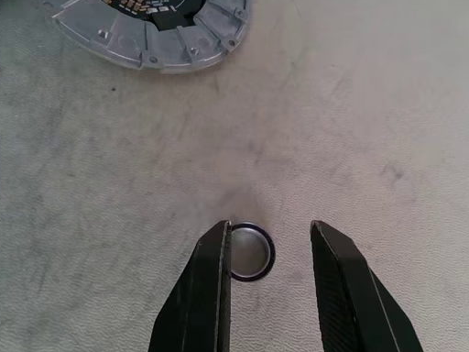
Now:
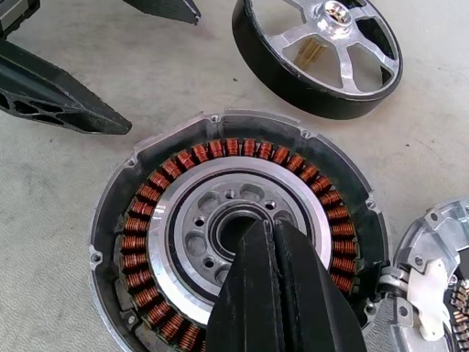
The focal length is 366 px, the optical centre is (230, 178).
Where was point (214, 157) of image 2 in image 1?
out of view
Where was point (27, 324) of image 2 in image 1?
out of view
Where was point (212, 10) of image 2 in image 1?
out of view
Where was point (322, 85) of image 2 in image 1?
out of view
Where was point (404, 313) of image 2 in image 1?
out of view
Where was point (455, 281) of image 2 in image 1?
out of view
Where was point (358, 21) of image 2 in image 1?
out of view
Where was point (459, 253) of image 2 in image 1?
out of view
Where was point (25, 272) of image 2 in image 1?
out of view
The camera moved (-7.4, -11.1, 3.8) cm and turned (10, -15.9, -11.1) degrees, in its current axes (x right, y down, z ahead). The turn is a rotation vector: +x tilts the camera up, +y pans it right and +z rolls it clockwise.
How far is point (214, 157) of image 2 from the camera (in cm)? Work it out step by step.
Same point in image 1: out of view, so can't triangulate
Estimated depth ≈ 12.6 cm
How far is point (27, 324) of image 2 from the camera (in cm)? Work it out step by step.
Same point in image 1: out of view, so can't triangulate
Estimated depth ≈ 11.2 cm
